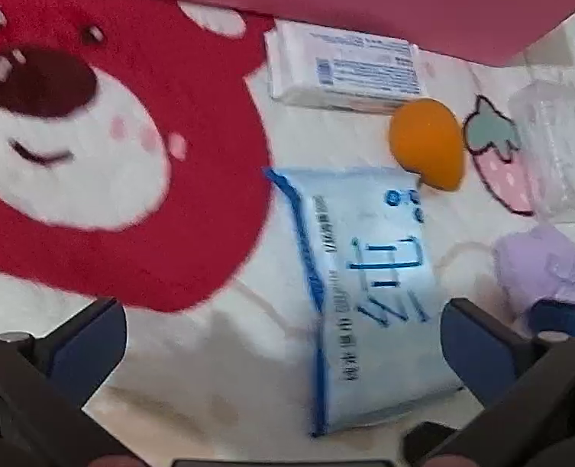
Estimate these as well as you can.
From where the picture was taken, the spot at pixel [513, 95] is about 355 mm away.
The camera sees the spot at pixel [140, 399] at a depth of 215 mm.
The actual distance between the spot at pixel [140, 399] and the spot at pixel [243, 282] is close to 71 mm.
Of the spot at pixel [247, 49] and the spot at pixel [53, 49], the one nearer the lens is the spot at pixel [53, 49].
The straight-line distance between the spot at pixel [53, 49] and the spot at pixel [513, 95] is 286 mm.
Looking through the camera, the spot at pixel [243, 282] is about 255 mm away.
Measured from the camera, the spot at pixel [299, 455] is 235 mm away.
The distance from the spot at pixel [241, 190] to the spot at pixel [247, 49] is 81 mm.
